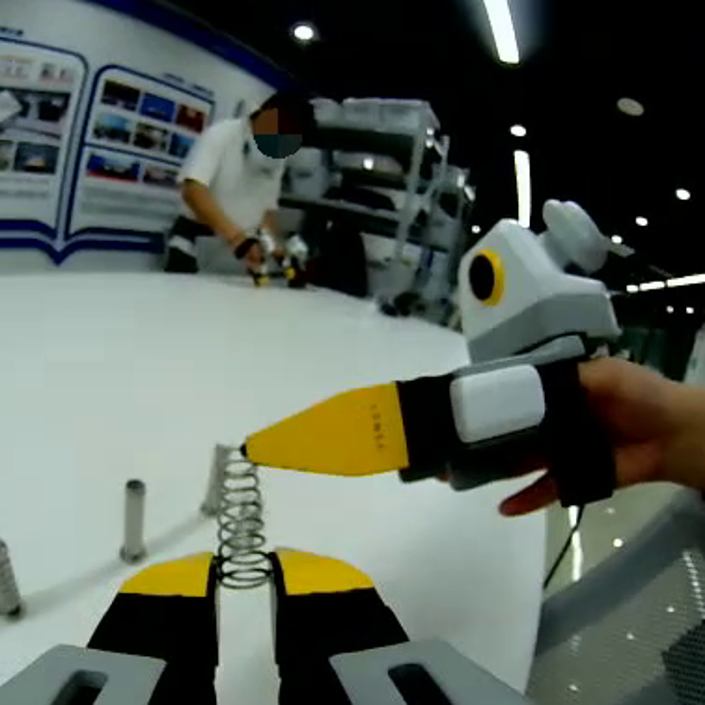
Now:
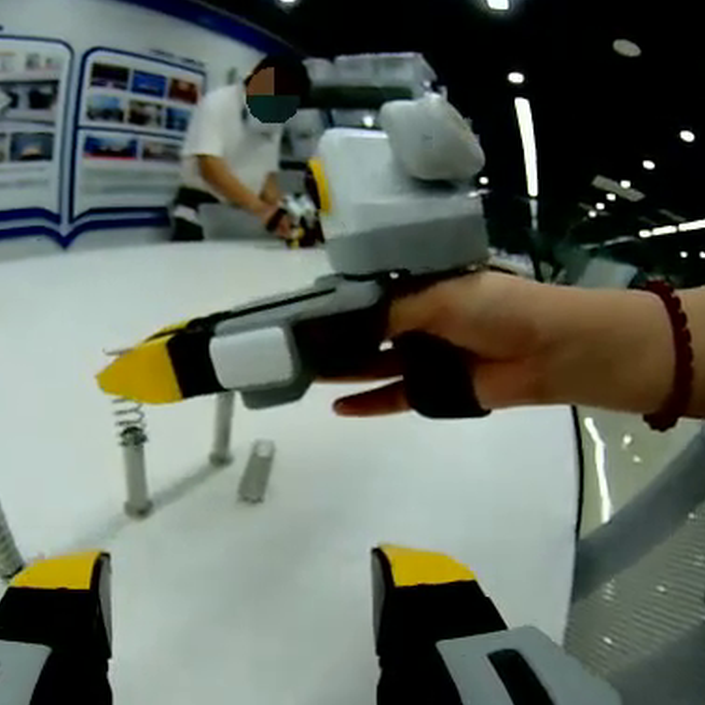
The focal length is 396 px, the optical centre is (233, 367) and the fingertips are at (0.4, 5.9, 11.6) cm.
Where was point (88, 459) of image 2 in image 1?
[84, 502]
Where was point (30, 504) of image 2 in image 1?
[30, 545]
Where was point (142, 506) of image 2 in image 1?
[136, 552]
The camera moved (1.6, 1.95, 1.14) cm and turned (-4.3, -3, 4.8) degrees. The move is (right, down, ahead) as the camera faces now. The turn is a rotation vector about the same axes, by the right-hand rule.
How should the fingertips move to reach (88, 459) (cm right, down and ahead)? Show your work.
Same point in image 1: (84, 502)
Lens distortion: too large to triangulate
Estimated depth ≈ 26.1 cm
Right of the camera ≈ -10.2 cm
Down from the camera ≈ 6.5 cm
From the fingertips = (right, down, depth) − fingertips = (-10.2, 6.5, 26.1) − (0.4, 5.9, 11.6) = (-10.6, 0.6, 14.5) cm
If I closed now, would that point be between the fingertips? no
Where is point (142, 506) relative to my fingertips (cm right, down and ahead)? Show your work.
Same point in image 1: (136, 552)
Lens distortion: large, but it mostly cancels out here
With the camera's turn undone = (136, 552) rotated by (4.3, 3, -4.8) degrees = (174, 522)
Parallax in x = 174 − 142 = 32 px
Pixels from centre = 174 − 233 = -59 px
Depth = (focal length × move right − pixels from centre × move ahead) ÷ parallax = (396 × 1.6 − (-59) × 1.14) ÷ 32 = (633.6 − (-67.26)) ÷ 32 = 700.86 ÷ 32 = 21.9 cm
Right of the camera ≈ -5.4 cm
Down from the camera ≈ 8.2 cm
From the fingertips = (right, down, depth) − fingertips = (-5.4, 8.2, 21.9) − (0.4, 5.9, 11.6) = (-5.8, 2.3, 10.3) cm
If I closed now, would that point be between the fingertips? no
